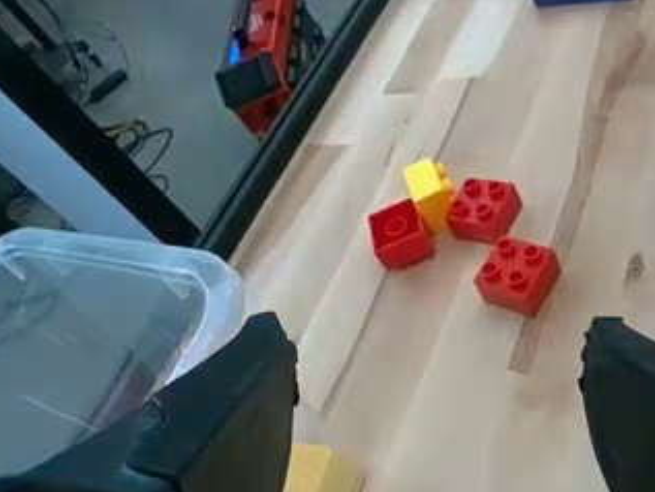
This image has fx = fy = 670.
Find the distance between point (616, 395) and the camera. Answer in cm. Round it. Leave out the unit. 9
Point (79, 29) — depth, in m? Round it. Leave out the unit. 3.69
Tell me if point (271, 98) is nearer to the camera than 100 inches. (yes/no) Yes
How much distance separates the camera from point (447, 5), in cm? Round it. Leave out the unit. 56
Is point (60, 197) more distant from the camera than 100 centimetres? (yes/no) Yes
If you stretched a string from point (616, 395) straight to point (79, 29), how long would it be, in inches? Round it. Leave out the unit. 159
